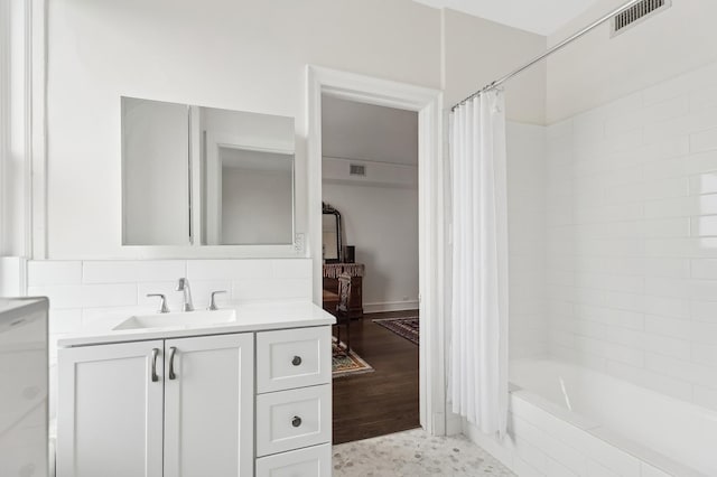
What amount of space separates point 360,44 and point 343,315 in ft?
11.0

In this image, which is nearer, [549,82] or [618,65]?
[618,65]

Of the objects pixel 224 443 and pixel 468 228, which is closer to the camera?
pixel 224 443

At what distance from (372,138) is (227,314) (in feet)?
12.0

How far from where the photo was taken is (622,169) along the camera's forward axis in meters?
2.12

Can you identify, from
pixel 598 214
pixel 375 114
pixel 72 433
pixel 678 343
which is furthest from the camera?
pixel 375 114

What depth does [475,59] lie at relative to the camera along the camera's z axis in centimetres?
239

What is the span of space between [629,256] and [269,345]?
2.17m

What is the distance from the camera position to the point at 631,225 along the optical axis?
6.79ft

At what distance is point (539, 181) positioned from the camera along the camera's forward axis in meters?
2.62

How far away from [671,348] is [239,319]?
228 centimetres

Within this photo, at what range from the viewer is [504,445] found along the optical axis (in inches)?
75.6

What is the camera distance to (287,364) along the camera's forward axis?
1.40 metres

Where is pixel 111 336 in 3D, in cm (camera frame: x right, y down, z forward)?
(-86, 34, 118)

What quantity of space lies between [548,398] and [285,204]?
2122 millimetres

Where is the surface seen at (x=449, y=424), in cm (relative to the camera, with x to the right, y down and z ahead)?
(60, 123, 223)

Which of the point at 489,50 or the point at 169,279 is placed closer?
the point at 169,279

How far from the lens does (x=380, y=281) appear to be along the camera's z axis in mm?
6320

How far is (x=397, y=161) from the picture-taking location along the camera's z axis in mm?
6055

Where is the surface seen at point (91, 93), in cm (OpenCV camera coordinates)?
(-127, -69, 161)

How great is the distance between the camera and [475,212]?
1.99 metres

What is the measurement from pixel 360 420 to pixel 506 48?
289 cm

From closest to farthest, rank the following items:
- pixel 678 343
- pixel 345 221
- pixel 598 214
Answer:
pixel 678 343
pixel 598 214
pixel 345 221
